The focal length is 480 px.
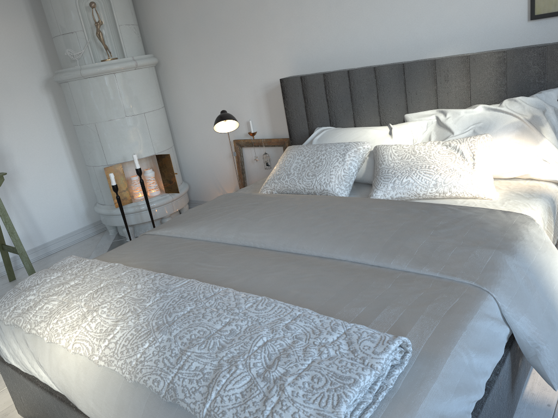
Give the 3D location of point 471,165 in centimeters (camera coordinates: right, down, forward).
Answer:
(79, -22, 200)

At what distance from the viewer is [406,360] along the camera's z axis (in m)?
1.07

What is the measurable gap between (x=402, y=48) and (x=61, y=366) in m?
2.29

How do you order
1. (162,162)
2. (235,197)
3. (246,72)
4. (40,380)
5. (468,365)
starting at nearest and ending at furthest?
(468,365) < (40,380) < (235,197) < (246,72) < (162,162)

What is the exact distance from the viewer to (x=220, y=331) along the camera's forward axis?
1205mm

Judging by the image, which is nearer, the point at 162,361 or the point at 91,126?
the point at 162,361

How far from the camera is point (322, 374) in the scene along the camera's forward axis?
1.00 m

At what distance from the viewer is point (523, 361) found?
1.58 meters

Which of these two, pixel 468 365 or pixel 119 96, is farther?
pixel 119 96

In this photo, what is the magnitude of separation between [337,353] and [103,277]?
95 cm

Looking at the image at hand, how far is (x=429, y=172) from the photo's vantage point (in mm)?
2001

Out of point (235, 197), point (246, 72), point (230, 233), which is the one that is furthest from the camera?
point (246, 72)

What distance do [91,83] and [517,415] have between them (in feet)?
10.5

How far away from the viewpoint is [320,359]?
1.05 metres

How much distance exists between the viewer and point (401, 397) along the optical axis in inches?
39.1

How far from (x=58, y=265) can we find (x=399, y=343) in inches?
54.6

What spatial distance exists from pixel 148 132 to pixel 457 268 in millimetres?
2784

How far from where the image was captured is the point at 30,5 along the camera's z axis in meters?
3.64

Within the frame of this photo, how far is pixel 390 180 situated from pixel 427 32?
3.36ft

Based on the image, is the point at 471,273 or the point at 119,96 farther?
the point at 119,96

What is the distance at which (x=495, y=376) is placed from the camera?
1.30m

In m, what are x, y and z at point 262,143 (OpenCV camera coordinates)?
(-0.12, -0.54, 3.50)

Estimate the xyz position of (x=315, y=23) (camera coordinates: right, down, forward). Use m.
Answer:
(0.22, -1.19, 2.95)
